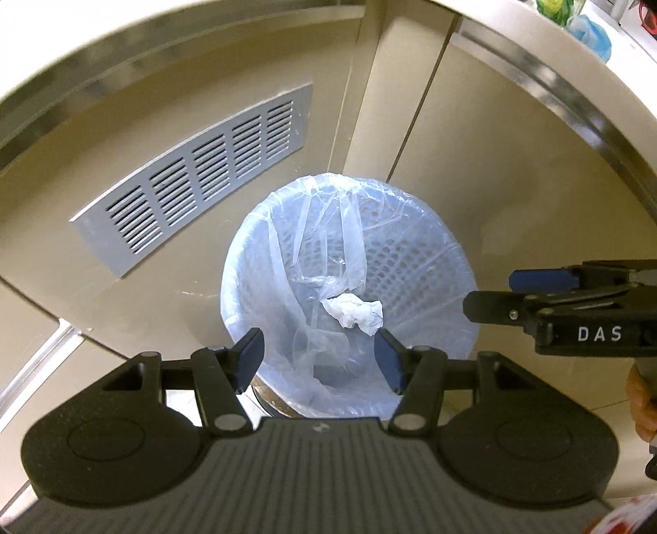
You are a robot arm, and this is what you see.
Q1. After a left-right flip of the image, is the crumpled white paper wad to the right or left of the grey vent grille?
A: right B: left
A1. B: left

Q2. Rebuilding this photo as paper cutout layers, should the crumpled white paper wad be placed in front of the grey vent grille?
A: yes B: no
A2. B: no

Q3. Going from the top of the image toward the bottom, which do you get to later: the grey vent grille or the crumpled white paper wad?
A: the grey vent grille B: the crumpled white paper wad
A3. B: the crumpled white paper wad

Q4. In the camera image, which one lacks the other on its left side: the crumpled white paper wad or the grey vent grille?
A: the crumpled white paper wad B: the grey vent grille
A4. B: the grey vent grille

